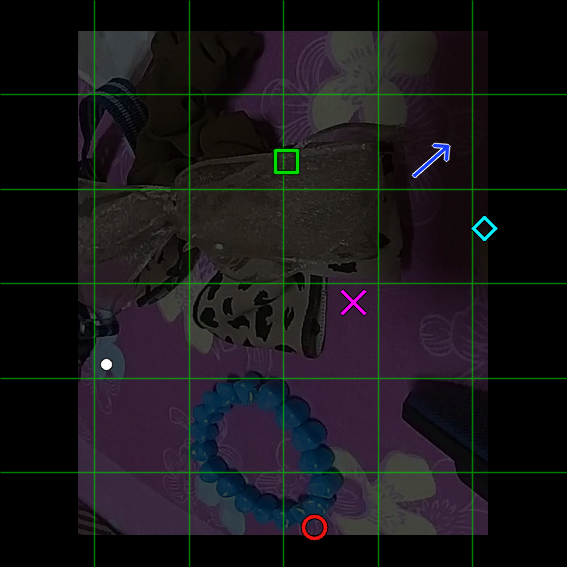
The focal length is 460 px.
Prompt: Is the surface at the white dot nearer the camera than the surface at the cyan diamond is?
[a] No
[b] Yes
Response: [a] No

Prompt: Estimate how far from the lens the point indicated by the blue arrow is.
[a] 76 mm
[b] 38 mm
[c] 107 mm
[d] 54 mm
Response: [c] 107 mm

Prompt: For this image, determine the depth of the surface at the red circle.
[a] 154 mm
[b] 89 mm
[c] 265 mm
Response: [a] 154 mm

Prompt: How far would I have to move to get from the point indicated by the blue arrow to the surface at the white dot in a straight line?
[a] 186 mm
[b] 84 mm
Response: [a] 186 mm

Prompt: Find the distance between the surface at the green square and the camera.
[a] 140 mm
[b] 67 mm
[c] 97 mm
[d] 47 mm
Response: [c] 97 mm

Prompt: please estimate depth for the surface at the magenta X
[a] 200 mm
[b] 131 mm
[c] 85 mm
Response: [b] 131 mm

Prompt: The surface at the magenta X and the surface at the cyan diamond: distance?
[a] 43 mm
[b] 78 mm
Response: [a] 43 mm

